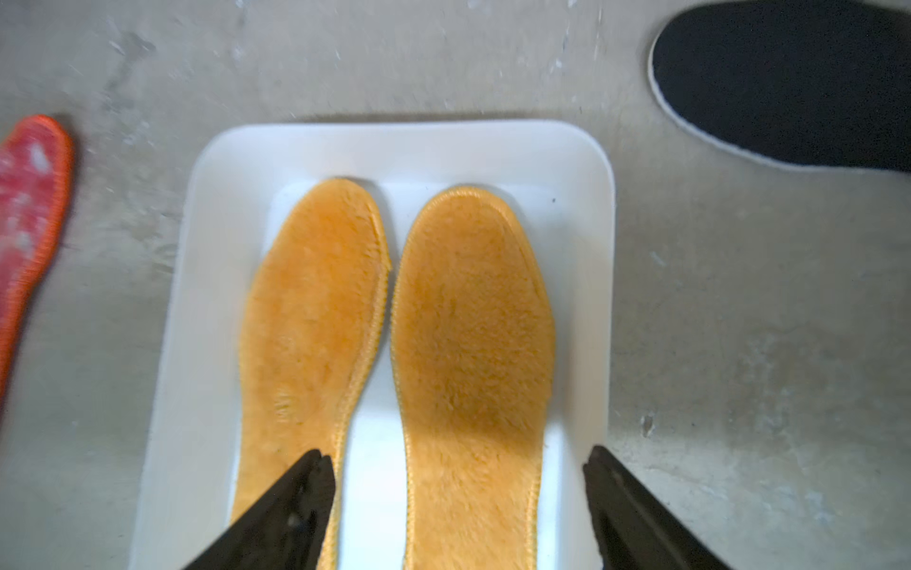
The black insole at (785,76): left or right of the hand?
right
I need to point straight at the fleecy yellow insole at (472,319). How much left/right, how much up/down (centimeters)?
right: 0.8 centimetres, up: 0.6 centimetres
Along the gripper's pointing direction, how far is the fingertip plane from the black insole at (785,76) (centimeters)?
11.3 centimetres
In the gripper's frame, what's the up/down move from the current aim to the black insole at (785,76) (centimeters)?
up: 10.2 centimetres
How far forward along the tool axis does the fleecy yellow insole at (472,319) sit relative to the gripper's fingertips (centimeters)?
6.6 centimetres
